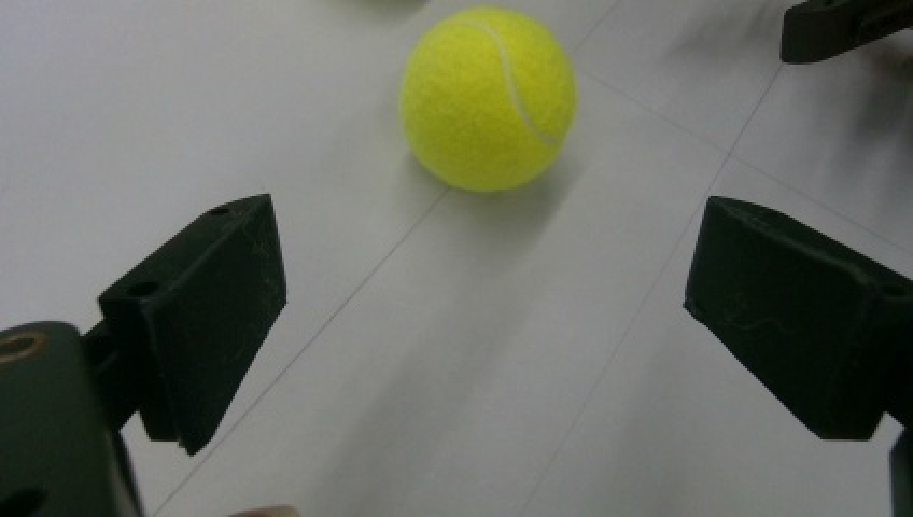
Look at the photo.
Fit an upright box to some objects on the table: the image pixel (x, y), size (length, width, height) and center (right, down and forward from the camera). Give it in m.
- yellow tennis ball: [487, 102], [0.059, 0.044, 0.064], [0.009, -0.048, 0.174] m

